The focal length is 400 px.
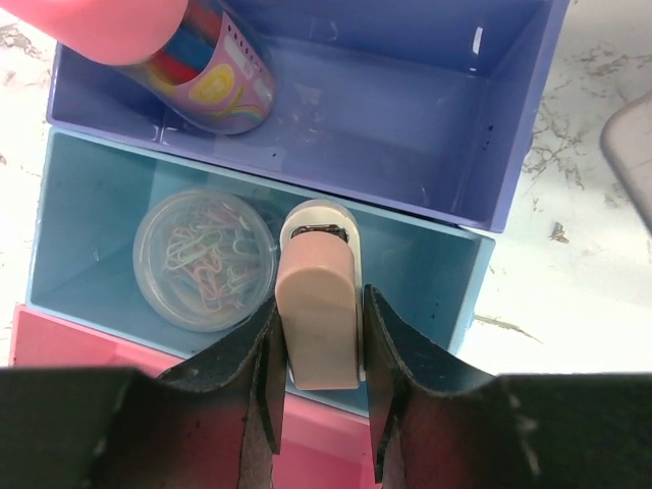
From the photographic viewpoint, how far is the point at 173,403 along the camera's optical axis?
0.044 m

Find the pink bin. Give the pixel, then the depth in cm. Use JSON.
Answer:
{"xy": [61, 337], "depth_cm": 18.7}

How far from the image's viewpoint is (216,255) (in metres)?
0.174

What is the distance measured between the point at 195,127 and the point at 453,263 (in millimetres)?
150

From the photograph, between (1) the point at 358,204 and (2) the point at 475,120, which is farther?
(2) the point at 475,120

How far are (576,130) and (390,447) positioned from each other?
17.7 cm

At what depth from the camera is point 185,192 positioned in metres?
0.166

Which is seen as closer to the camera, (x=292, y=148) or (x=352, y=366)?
(x=352, y=366)

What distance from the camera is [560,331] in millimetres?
200

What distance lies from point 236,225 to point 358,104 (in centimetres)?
8.6

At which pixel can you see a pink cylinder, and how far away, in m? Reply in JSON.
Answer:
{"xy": [219, 83], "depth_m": 0.149}

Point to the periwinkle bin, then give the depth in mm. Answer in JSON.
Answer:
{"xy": [408, 133], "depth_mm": 194}

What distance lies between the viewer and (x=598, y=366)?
199 mm

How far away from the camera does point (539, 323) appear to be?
20.1 cm

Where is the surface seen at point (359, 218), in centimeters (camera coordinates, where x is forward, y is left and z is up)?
(20.5, -1.4, 1.4)

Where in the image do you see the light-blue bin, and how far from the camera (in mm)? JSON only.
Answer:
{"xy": [428, 265], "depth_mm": 199}

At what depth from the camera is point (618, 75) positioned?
0.180 m

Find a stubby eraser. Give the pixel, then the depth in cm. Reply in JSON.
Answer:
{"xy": [318, 295], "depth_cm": 11.5}

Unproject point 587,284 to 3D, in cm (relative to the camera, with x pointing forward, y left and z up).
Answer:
(19.4, -12.6, -1.9)

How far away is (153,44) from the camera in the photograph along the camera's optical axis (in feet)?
0.355

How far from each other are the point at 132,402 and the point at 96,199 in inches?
6.76

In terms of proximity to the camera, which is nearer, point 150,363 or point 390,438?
point 390,438
